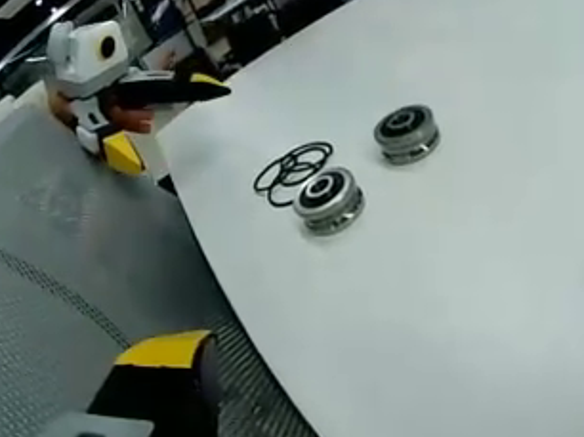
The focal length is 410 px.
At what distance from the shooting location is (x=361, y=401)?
155 mm

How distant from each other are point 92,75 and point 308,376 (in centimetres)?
34.4

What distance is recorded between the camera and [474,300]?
0.516ft

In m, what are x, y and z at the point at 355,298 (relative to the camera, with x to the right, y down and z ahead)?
(0.030, 0.040, 0.196)

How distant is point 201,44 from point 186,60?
0.247m

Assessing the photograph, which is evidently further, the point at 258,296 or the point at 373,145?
the point at 373,145

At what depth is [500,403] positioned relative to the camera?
0.121 meters

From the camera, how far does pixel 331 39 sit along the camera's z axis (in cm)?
56.5

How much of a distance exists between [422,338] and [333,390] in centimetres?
4.5

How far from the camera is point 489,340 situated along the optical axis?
0.462 feet

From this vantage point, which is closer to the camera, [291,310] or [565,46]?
[291,310]

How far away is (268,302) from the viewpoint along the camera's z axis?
9.01 inches

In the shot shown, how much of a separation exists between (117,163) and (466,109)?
0.935 ft

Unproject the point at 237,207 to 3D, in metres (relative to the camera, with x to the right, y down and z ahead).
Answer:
(-0.044, -0.008, 0.327)

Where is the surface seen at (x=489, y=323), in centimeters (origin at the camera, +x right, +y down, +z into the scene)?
(7.6, 4.5, 14.5)

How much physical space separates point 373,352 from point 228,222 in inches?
7.07

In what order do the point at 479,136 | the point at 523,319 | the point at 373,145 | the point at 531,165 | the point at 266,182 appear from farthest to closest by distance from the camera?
the point at 266,182 → the point at 373,145 → the point at 479,136 → the point at 531,165 → the point at 523,319

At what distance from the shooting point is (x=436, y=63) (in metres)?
0.334

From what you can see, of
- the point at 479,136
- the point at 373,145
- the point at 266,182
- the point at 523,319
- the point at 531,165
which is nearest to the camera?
the point at 523,319

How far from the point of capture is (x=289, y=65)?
0.563m

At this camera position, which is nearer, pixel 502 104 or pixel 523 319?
pixel 523 319

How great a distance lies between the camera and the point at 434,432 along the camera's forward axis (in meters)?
0.129

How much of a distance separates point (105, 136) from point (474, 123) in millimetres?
304
